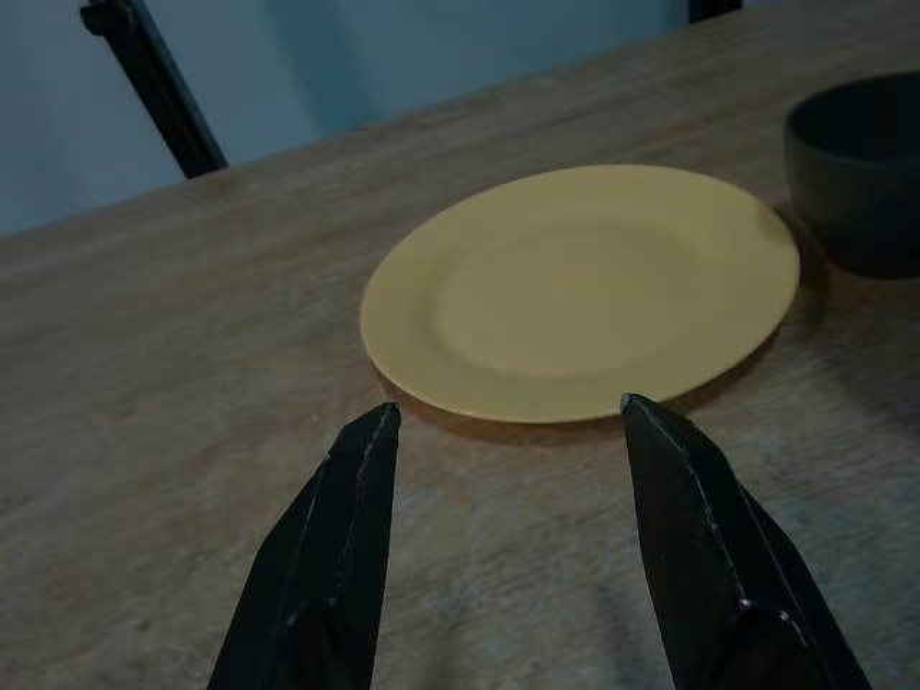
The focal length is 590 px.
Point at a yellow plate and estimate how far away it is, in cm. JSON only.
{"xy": [582, 289], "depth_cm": 29.2}
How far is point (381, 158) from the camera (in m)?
0.495
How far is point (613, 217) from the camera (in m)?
0.332
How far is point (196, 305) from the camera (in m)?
0.361
